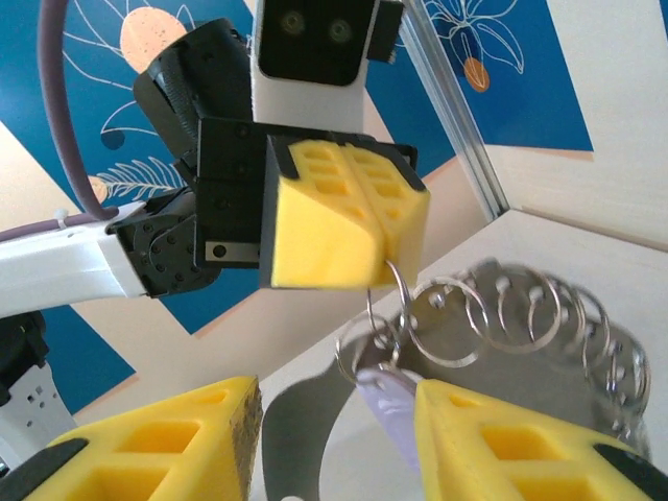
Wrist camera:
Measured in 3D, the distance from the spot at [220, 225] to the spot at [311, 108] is 6 cm.
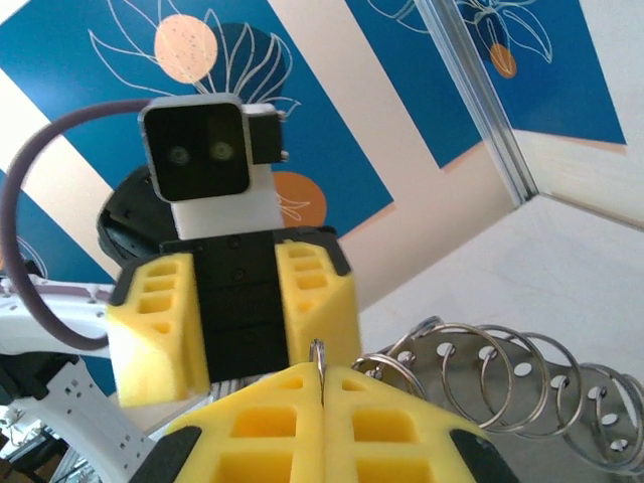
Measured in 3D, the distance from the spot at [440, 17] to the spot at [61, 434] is 80 cm.
